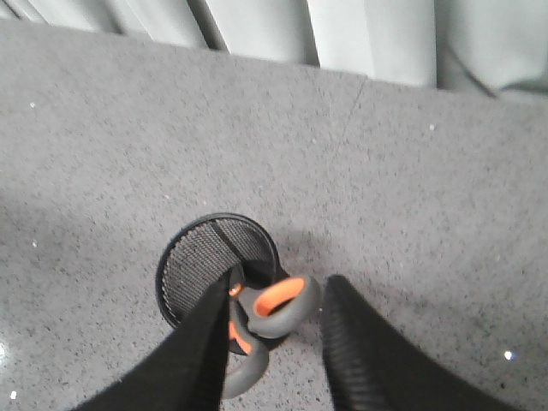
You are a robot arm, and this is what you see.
(1) whats closer to the camera the spot at <396, 40> or the spot at <193, 354>
Solution: the spot at <193, 354>
(2) whats closer to the camera the spot at <486, 273> or the spot at <262, 65>
Solution: the spot at <486, 273>
(3) whats closer to the camera the spot at <431, 225> or the spot at <89, 98>
Solution: the spot at <431, 225>
(4) From this vantage point, how far off is the spot at <422, 42>?
Solution: approximately 413 mm
(5) How far would I have to move to get from the spot at <193, 354> to the spot at <396, 40> in a straight line?
Solution: approximately 405 mm
(6) Measure how far the spot at <89, 98> and the spot at <262, 65> are from each other.
Solution: approximately 225 mm
